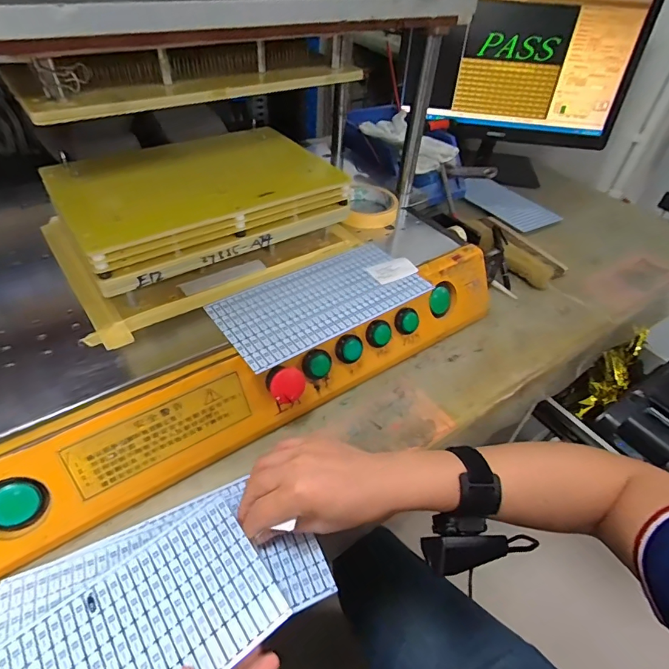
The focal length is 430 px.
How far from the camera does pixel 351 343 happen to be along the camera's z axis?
480 mm

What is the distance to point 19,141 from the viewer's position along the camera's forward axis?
0.710 meters

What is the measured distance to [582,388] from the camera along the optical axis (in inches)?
29.84

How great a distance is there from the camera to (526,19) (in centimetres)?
77.5

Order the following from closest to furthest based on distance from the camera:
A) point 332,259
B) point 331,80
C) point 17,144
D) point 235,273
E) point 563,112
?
1. point 331,80
2. point 235,273
3. point 332,259
4. point 17,144
5. point 563,112

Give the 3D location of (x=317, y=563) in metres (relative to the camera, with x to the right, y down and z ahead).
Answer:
(-0.014, 0.187, 0.352)

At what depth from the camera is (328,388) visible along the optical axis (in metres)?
0.476

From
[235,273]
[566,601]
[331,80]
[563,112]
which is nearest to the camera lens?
[331,80]

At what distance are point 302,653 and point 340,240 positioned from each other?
0.761 m

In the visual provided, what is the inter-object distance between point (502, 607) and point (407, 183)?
1182mm

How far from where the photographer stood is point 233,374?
0.415 metres

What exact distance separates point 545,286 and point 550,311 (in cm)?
4.8

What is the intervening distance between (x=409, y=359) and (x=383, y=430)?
0.380 ft

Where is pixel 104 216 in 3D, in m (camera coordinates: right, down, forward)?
(-0.209, -0.107, 0.391)

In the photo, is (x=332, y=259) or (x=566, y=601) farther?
(x=566, y=601)

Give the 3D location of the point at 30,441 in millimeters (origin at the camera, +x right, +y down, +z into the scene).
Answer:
(-239, 84, 339)

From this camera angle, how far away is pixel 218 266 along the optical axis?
0.504m

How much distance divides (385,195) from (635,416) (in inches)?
20.13

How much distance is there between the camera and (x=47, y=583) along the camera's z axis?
0.338 m

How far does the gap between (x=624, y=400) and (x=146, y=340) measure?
27.38 inches

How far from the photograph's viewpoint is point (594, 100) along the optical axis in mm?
806

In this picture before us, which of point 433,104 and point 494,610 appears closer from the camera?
point 433,104

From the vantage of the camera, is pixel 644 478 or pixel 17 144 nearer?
pixel 644 478
